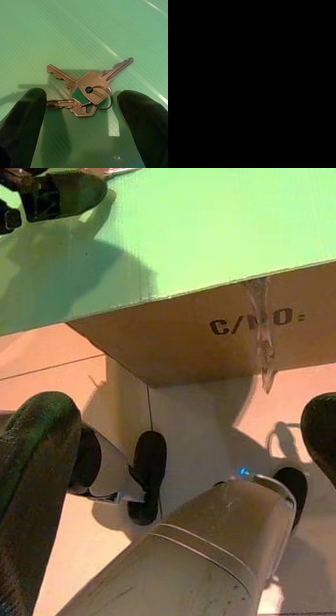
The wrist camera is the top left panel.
From the lens, point column 87, row 122 is about 11.1 cm away.
The camera sees the keys seen at column 87, row 91 at a depth of 11.0 cm.
From the lens, point column 110, row 26 is about 14.0 cm away.
For point column 62, row 61 versus point column 55, row 143, the deeper object is point column 62, row 61.
